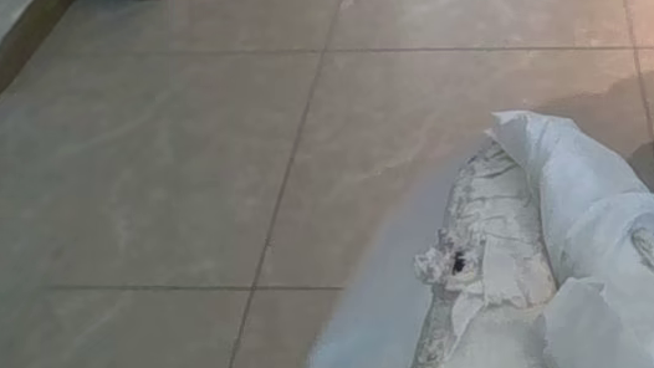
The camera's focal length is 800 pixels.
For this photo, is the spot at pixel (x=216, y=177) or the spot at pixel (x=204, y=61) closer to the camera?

spot at pixel (x=216, y=177)

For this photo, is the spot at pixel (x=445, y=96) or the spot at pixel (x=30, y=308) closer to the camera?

spot at pixel (x=30, y=308)

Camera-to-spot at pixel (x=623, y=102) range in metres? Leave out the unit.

1.36

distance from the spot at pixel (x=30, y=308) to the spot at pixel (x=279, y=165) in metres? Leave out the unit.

0.42

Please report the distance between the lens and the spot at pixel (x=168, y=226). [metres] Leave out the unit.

1.31

